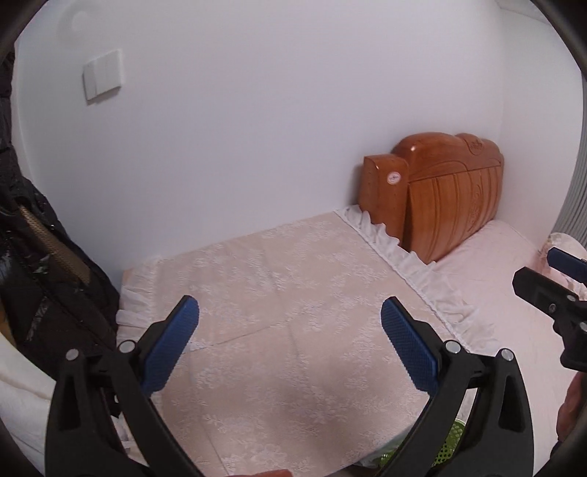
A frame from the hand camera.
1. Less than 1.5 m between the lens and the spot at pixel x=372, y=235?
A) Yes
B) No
A)
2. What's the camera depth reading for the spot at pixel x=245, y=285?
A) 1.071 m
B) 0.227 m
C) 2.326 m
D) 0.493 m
D)
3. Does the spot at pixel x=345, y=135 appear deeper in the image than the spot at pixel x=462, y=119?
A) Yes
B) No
B)
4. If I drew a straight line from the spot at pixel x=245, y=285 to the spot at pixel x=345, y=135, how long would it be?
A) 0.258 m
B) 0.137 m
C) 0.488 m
C)
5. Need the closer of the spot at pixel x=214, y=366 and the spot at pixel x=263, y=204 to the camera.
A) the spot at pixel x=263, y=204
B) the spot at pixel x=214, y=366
B)
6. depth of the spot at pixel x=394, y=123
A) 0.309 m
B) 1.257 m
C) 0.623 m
C)
